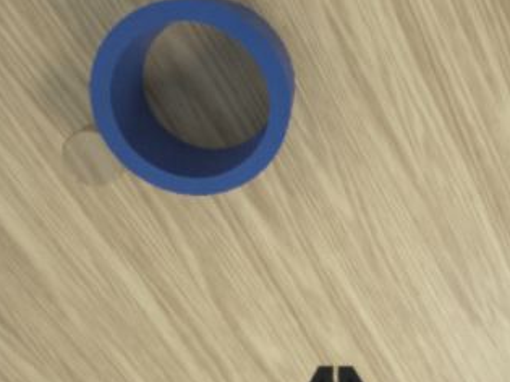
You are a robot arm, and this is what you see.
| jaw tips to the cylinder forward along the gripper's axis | 16.2 centimeters. |
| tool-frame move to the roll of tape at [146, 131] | 9.7 centimeters left; 0.8 centimeters up; 17.0 centimeters forward. |
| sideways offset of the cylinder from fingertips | 12.5 centimeters left. |
